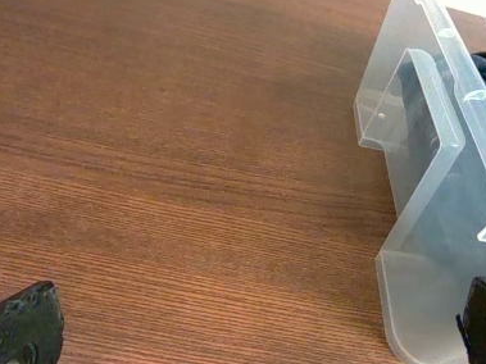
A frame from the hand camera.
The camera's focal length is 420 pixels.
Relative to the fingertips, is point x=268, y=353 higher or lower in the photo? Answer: Lower.
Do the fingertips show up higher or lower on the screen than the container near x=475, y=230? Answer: Lower.
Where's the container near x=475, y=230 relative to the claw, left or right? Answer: Right.
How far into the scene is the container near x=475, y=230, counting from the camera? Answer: 17.7 cm.
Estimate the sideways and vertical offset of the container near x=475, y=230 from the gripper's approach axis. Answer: 9.0 cm to the right, then 3.5 cm down.
